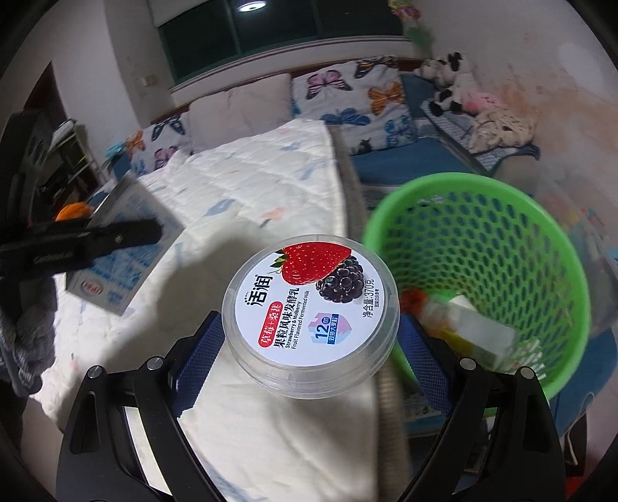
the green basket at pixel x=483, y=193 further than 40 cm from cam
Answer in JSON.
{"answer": false}
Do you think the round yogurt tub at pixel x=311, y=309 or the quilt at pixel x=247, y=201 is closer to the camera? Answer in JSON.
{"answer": "round yogurt tub"}
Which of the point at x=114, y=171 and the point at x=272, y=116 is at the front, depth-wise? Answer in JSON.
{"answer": "point at x=272, y=116"}
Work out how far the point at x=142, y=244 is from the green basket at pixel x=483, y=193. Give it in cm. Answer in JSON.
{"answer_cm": 36.6}
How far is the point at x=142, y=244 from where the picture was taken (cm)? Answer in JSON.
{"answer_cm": 14.0}
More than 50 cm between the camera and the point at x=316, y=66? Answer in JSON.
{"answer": true}
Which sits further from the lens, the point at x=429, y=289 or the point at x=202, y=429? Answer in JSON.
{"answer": "point at x=429, y=289"}
